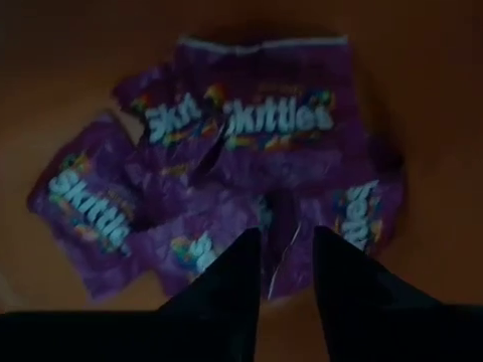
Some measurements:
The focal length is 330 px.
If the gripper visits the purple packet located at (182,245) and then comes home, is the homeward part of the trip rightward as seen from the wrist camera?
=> yes
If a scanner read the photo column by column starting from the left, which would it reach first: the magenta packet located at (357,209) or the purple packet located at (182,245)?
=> the purple packet
